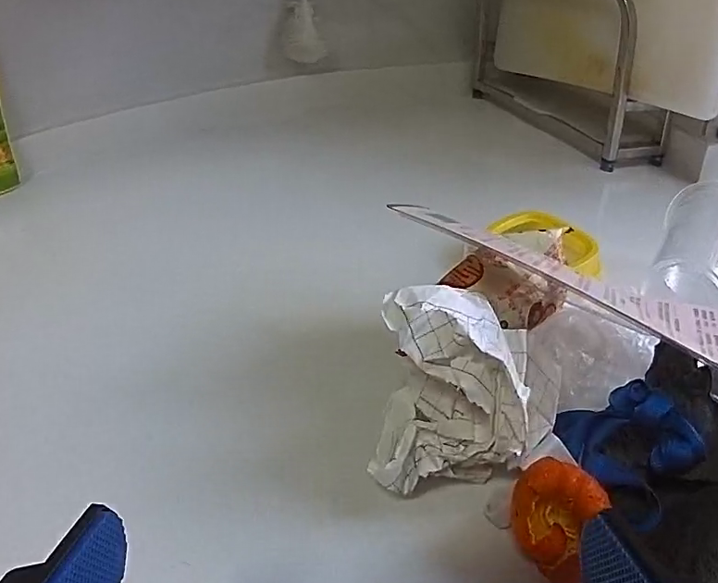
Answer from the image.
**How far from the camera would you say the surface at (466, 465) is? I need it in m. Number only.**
0.205

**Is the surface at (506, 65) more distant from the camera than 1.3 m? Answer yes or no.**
no

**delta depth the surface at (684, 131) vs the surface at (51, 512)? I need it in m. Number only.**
0.257

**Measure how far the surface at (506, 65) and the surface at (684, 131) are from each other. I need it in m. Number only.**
0.198

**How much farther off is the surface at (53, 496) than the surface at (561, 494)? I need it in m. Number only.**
0.033

